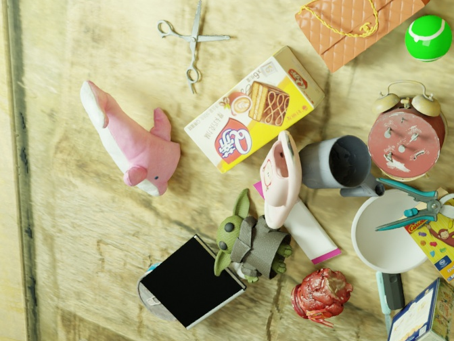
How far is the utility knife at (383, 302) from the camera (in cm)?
117.7
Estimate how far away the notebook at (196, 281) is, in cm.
127.6
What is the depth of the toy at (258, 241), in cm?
116.3
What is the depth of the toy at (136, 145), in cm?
113.8
